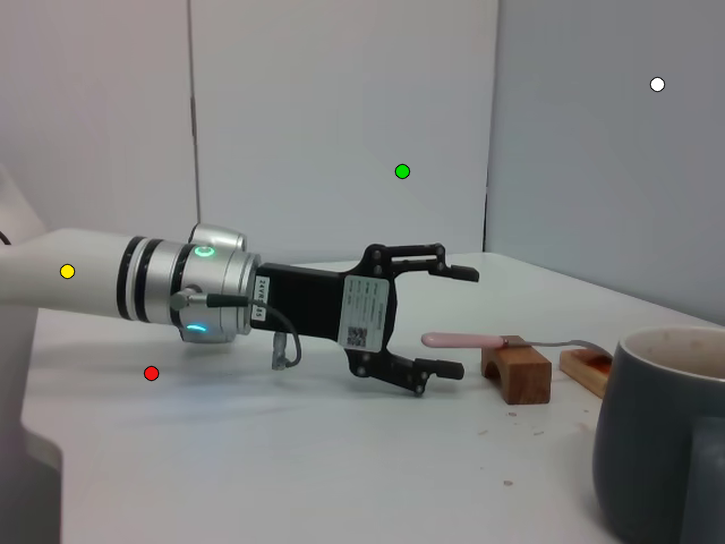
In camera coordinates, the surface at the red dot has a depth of 51.0cm.
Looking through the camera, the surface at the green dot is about 93.4cm away.
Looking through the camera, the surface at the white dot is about 71.0cm away.
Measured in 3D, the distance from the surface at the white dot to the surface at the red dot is 56.6cm.
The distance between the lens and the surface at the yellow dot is 44.6cm.
